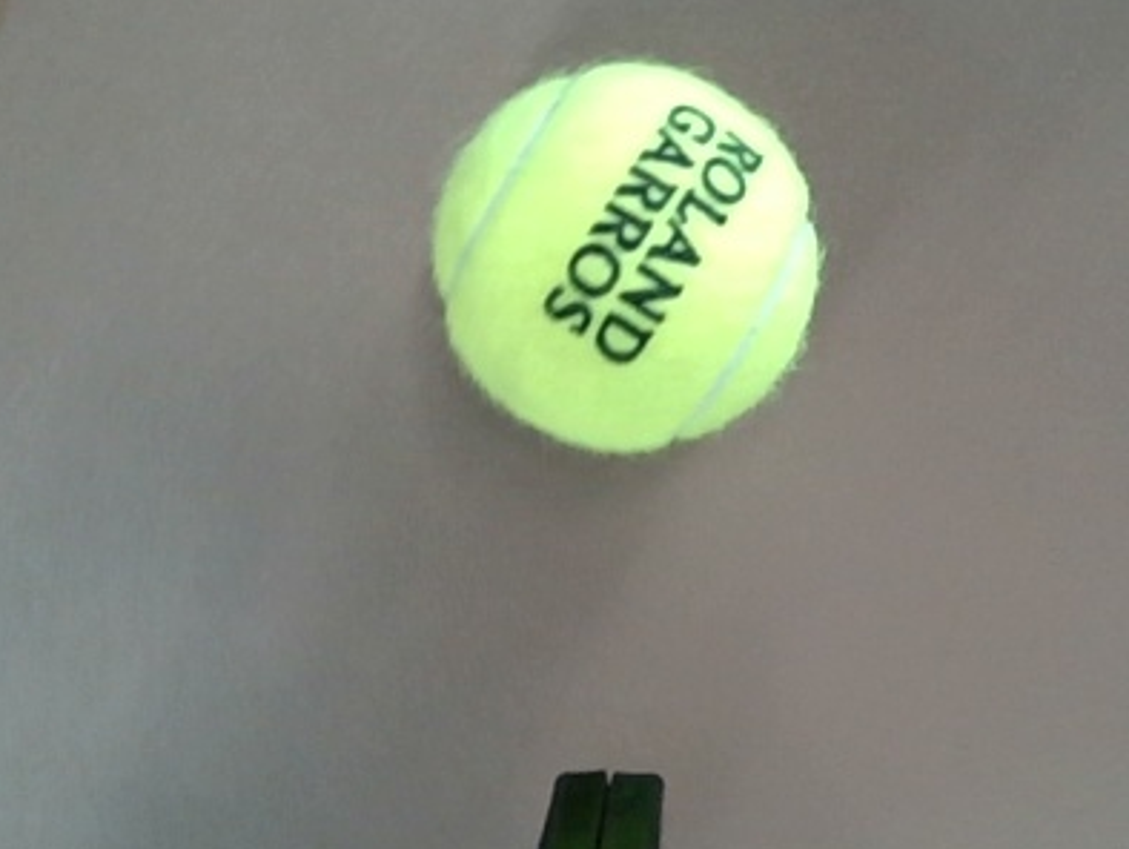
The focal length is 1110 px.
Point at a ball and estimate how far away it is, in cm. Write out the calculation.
Position in the image: (628, 259)
Edge pixels: (443, 299), (808, 213)
Size in the image = sqrt((808 - 443)^2 + (299 - 213)^2) = 375 px
Real size: about 6.1 cm
Distance = focal length * real size / size in the image = 1110 * 6.1 / 375 = 18.1 cm
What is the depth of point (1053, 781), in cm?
27.9
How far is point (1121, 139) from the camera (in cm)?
23.9
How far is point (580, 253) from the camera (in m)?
0.166
